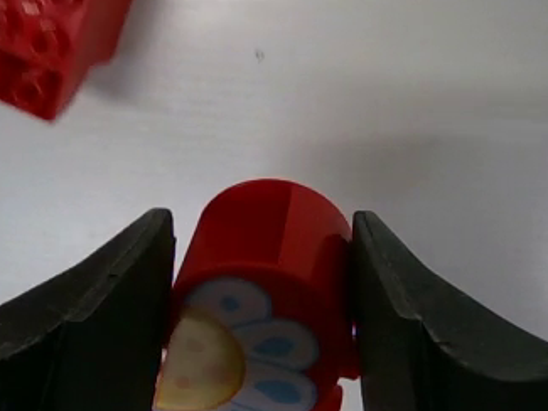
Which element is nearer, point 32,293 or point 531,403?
point 531,403

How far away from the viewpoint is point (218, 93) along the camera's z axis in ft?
0.745

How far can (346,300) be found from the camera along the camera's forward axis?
13.1 centimetres

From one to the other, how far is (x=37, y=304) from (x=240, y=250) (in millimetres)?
41

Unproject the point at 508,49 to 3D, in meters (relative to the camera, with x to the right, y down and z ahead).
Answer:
(0.077, -0.051, 0.211)

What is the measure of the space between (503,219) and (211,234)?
13.3 cm

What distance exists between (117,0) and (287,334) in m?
0.132

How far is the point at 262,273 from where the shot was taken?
4.76 inches

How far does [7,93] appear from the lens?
196mm

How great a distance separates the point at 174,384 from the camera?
13.2 centimetres

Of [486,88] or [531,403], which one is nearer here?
[531,403]

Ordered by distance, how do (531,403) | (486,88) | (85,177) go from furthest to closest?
(85,177) > (486,88) > (531,403)

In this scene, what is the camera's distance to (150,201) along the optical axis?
24.3cm

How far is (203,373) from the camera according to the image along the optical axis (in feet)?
0.425

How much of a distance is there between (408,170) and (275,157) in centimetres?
4.6

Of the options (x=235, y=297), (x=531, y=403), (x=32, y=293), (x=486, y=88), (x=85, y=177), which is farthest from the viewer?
(x=85, y=177)

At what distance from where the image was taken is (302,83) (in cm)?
22.2

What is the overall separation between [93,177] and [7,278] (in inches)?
2.21

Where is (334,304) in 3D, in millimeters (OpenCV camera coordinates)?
(11, 18, 125)

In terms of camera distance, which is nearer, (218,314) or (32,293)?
(32,293)

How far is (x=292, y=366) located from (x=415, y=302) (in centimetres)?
4.2

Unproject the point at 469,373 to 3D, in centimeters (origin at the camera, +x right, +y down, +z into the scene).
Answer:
(1.7, 1.5, 5.9)

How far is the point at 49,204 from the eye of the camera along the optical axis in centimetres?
24.8
